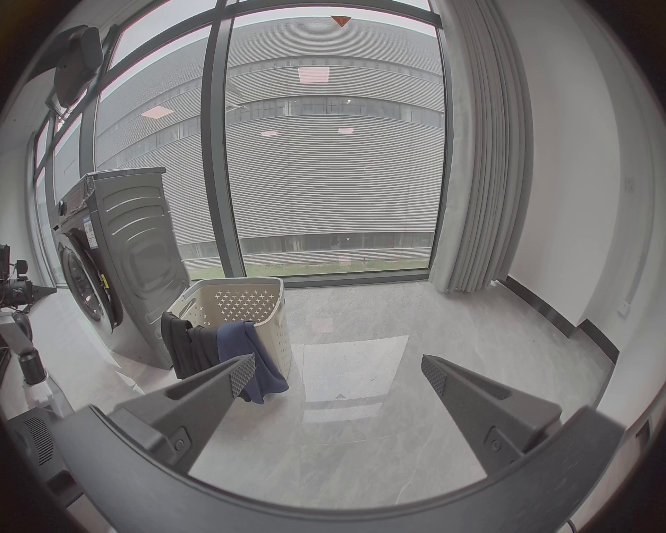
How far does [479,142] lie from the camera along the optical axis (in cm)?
70.2

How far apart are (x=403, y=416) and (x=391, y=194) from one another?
3.861 ft

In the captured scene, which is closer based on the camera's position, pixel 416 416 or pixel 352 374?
pixel 416 416

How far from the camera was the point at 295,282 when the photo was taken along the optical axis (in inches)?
48.18

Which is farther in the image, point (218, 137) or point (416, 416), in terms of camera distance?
point (218, 137)

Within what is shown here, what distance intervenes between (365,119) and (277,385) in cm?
137.6

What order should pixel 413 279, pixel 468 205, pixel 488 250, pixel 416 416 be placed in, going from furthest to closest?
pixel 413 279 > pixel 488 250 > pixel 468 205 > pixel 416 416

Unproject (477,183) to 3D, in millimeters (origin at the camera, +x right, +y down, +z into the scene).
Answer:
(815, -472, 798)

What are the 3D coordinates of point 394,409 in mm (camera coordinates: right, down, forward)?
(209, 494, 506)

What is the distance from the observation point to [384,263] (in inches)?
52.20

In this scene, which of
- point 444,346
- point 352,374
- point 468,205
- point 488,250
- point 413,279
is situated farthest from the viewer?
point 413,279

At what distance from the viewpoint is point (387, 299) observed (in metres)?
1.101

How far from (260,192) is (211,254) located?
22.45 inches

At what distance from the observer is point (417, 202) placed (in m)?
1.149

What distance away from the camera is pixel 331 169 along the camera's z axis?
101.6 cm

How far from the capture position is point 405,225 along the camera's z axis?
1.212 m

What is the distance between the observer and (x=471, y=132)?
2.225 ft

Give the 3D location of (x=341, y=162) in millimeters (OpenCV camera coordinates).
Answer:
(45, -627, 1001)

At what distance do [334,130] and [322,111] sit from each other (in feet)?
0.452

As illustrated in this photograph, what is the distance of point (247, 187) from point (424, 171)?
45.78 inches

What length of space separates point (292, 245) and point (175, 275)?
0.719m

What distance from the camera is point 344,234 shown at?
119.9cm

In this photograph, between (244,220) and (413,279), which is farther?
(413,279)
